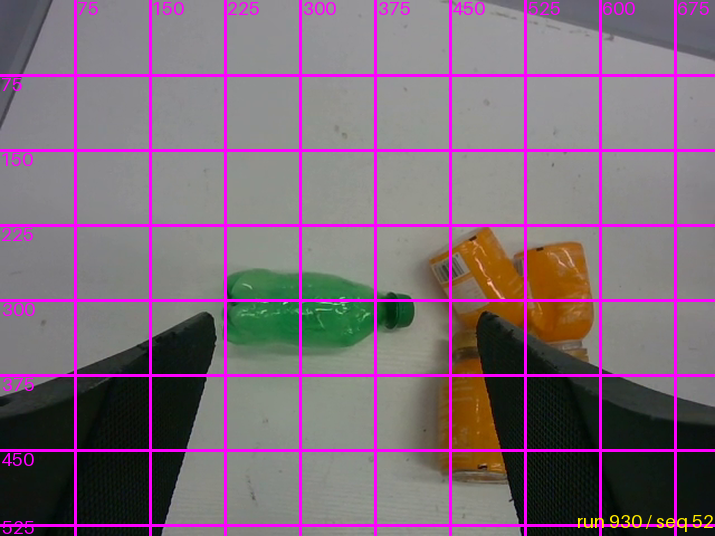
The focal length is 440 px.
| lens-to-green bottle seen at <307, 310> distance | 34.1 cm |
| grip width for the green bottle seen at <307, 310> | 5.9 cm |
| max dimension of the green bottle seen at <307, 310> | 15.6 cm |
